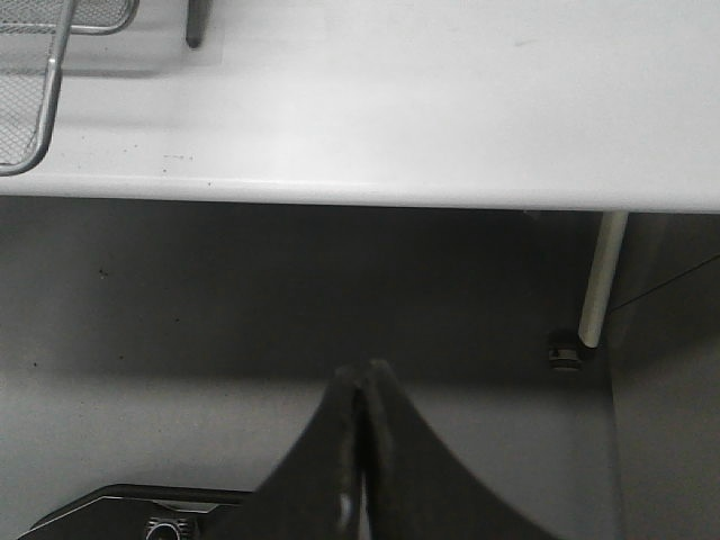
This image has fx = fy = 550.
[request] Tell me which of the point at x=124, y=124 and the point at x=221, y=482 sits nearer to the lens.
[reply] point at x=124, y=124
[request] how far away is the point at x=698, y=330 from the camera in this shot
Measure in inches.
[reply] 26.3
[request] Distance between the point at x=305, y=196 and the point at x=86, y=248 please
Measure in inches.
[reply] 38.6
